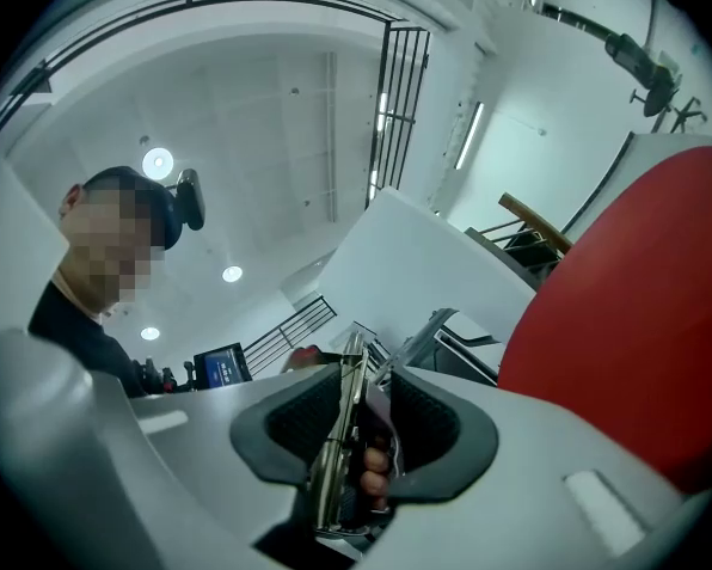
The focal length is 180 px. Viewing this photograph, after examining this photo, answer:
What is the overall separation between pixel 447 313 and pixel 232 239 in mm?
5459

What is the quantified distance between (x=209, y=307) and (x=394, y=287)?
600.1cm

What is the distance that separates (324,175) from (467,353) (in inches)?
233.11

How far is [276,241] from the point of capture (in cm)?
563.4

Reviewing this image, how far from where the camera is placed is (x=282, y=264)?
5.71 meters

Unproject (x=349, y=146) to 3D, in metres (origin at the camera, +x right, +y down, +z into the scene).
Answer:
(-0.244, -4.217, 4.696)

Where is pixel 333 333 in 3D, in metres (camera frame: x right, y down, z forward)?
(-0.599, 1.318, 4.775)

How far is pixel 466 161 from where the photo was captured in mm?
2681

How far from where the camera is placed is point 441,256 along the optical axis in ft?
4.28

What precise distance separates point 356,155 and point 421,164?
360.9 cm

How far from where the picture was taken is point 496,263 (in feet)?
3.34

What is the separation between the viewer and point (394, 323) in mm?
2421

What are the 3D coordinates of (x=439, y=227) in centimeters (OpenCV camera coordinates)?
(59.7, -41.4, 119.4)

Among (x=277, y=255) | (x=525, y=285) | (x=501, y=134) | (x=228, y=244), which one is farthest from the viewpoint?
(x=277, y=255)

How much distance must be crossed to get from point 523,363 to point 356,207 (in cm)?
726.8

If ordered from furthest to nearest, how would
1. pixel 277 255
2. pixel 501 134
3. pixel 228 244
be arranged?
pixel 277 255, pixel 228 244, pixel 501 134

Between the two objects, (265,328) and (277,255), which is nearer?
(265,328)

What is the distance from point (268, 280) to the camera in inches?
217.22

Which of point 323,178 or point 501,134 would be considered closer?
point 501,134

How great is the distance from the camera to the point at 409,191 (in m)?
2.96

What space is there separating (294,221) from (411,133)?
4454 millimetres

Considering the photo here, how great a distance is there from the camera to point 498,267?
3.307 feet

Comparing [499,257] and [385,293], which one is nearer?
[499,257]
